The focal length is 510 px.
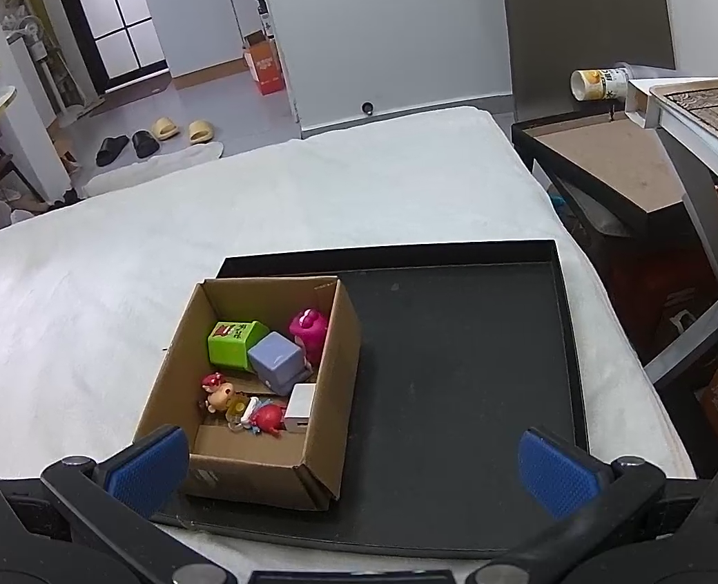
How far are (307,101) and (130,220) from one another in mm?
1175

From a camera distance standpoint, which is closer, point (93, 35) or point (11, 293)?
point (11, 293)

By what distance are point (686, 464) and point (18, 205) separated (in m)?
2.09

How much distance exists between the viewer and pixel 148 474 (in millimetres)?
102

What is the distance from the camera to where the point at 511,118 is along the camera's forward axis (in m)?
1.77

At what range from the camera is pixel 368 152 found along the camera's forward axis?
84.5 centimetres

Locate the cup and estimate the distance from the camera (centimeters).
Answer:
(600,83), 84.9 centimeters

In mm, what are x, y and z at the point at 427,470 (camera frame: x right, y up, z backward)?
(59, -154, -427)

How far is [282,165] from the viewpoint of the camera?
2.851 feet

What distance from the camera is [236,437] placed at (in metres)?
0.47

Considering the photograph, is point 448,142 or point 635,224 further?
point 448,142

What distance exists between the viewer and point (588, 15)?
0.85 meters

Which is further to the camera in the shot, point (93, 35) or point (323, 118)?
point (93, 35)

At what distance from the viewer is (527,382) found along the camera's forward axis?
472mm

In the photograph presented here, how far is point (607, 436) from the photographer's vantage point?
1.333 feet

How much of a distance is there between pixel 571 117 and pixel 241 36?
234.6cm

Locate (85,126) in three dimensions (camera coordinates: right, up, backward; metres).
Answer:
(-1.665, 1.022, -2.724)

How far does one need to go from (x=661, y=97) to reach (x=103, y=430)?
2.191 ft
